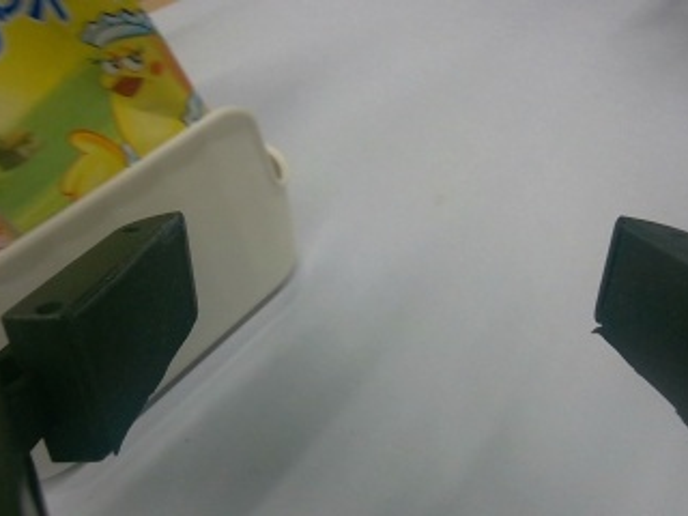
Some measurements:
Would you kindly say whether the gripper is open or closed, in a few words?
Open, with nothing held
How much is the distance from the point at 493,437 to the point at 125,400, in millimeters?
116 mm
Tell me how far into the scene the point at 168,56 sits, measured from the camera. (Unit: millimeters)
139 mm
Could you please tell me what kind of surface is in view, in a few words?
A plain white, cloth-like surface
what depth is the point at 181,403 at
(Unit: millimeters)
169 mm
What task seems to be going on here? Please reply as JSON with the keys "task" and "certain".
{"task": "possibly picking something from or placing something into a container", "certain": false}
